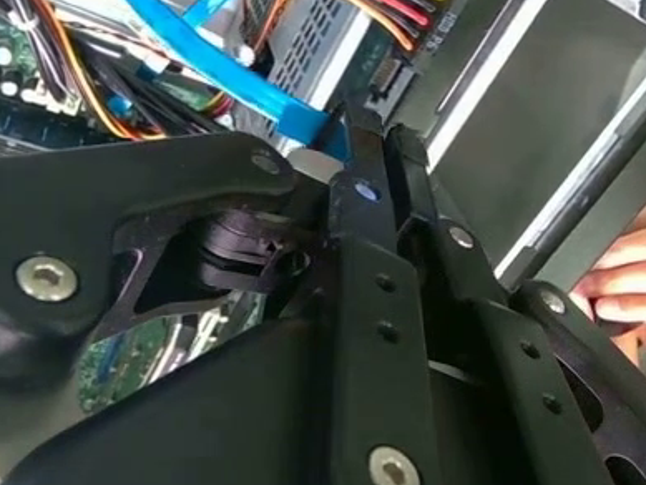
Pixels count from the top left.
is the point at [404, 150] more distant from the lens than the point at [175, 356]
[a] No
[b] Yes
[a] No

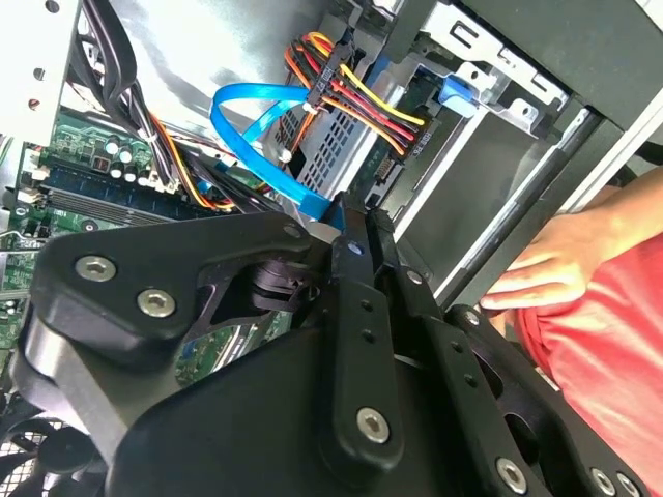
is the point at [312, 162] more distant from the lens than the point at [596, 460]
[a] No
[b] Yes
[b] Yes

